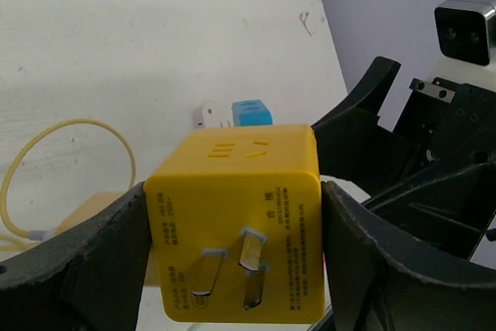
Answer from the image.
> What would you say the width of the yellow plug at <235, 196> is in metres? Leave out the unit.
0.057
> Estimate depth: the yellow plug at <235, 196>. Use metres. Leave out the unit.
0.126
